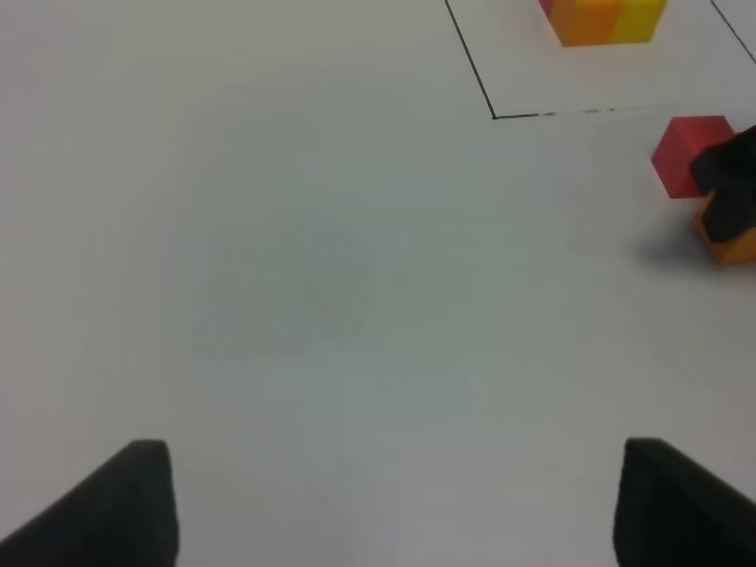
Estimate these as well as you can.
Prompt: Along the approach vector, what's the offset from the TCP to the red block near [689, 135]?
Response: About 38.1 cm

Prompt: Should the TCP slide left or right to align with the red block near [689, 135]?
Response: Right

